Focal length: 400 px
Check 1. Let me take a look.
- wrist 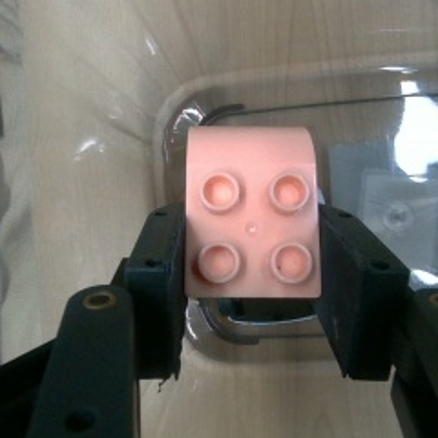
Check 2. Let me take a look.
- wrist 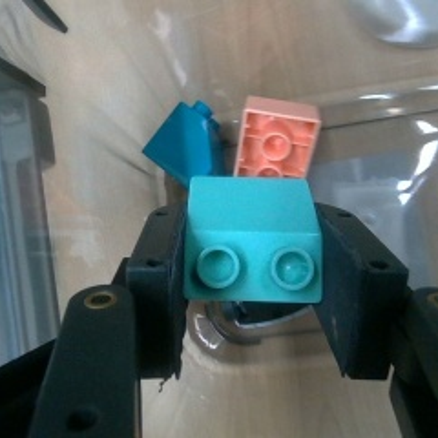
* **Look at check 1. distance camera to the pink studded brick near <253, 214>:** 11 centimeters
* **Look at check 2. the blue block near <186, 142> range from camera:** 17 centimeters
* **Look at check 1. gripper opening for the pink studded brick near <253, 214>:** 4 centimeters
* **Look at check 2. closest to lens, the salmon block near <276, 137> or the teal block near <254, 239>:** the teal block
